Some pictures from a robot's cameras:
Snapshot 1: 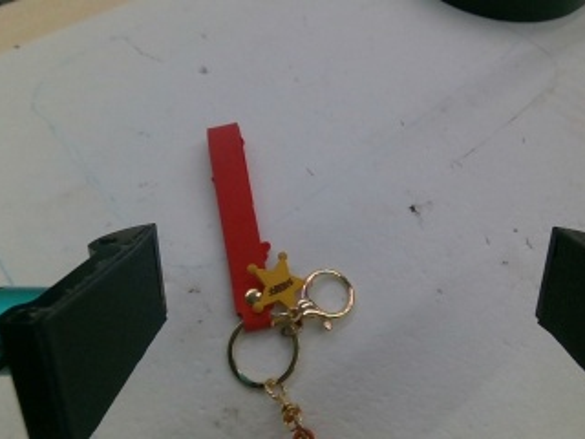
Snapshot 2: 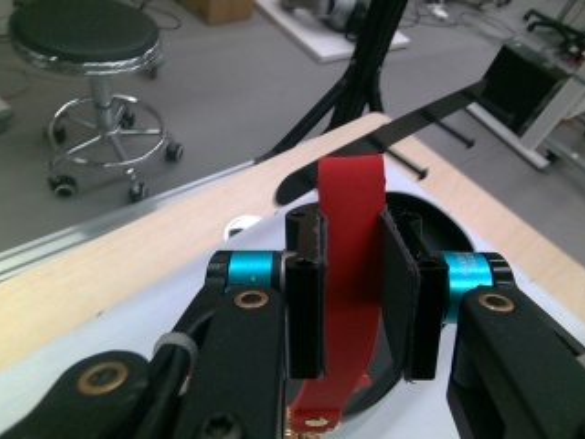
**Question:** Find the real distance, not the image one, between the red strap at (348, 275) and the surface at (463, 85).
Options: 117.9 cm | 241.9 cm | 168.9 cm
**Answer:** 241.9 cm

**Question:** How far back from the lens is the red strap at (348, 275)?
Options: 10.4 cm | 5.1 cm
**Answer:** 10.4 cm

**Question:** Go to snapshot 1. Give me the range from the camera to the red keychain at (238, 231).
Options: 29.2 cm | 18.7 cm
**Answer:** 18.7 cm

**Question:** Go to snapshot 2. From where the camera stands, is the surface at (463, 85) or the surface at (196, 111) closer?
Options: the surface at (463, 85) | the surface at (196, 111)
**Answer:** the surface at (196, 111)

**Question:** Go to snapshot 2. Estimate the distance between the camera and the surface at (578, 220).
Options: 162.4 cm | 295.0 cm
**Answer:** 162.4 cm

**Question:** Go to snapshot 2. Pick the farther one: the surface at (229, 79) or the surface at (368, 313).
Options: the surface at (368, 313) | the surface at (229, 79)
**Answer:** the surface at (229, 79)

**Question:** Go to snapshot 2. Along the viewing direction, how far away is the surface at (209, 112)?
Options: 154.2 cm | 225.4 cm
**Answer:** 154.2 cm

